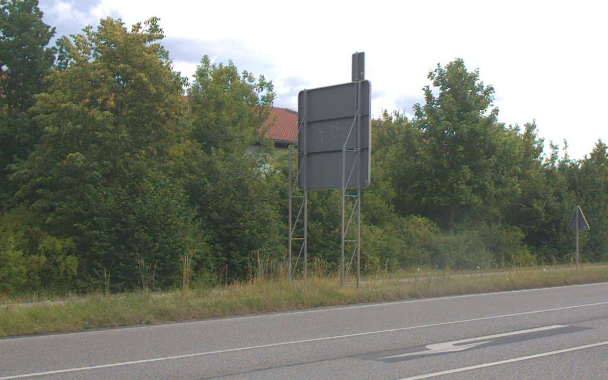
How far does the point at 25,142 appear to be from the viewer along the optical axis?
93.3 feet

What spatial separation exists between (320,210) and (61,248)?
882 cm

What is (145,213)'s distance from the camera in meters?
22.7

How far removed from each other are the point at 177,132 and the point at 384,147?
40.0 ft

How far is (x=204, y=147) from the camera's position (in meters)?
30.3

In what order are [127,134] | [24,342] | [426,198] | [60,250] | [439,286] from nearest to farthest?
[24,342], [439,286], [60,250], [127,134], [426,198]

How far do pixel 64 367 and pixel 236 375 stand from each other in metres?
2.33

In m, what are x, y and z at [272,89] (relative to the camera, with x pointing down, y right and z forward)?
(-3.79, -1.25, 33.56)

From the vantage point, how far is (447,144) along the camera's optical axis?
112 ft

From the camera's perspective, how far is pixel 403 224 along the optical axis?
31.6m

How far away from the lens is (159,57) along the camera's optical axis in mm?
26524

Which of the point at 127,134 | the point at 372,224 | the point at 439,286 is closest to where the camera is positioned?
the point at 439,286

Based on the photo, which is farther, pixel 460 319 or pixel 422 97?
pixel 422 97

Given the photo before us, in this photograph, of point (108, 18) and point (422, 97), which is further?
point (422, 97)

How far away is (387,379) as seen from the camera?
842cm

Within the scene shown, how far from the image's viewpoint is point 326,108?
20845mm

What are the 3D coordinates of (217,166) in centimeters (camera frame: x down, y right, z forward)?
(-67, -258, 2560)

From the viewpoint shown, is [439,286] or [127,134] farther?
[127,134]

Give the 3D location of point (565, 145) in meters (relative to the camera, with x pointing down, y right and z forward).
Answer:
(-2.26, 14.00, 44.19)

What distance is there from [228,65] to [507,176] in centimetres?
1482

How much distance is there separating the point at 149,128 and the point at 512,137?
803 inches

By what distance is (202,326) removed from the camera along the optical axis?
46.3 ft

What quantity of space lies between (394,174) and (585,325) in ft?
71.6
